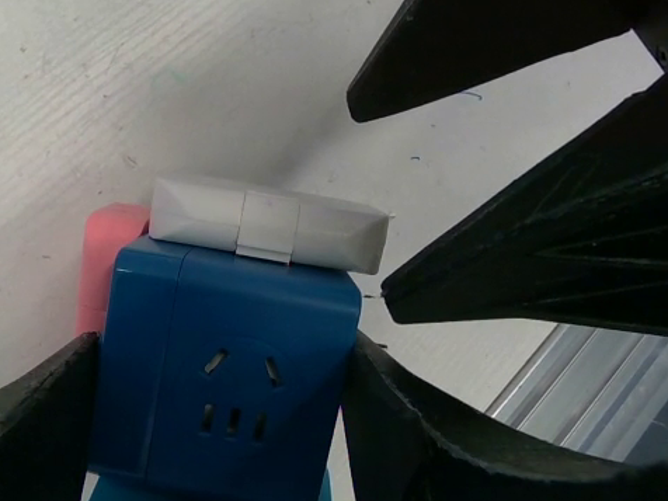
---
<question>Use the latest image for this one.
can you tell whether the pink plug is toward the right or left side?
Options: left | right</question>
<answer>left</answer>
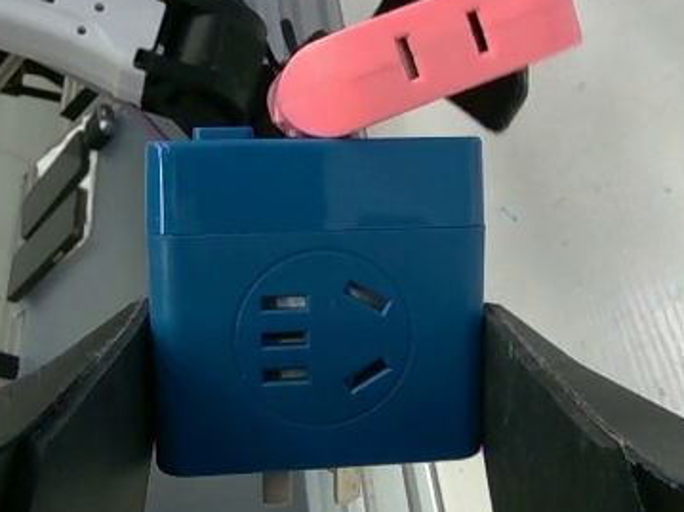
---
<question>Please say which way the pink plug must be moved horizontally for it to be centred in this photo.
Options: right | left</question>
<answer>left</answer>
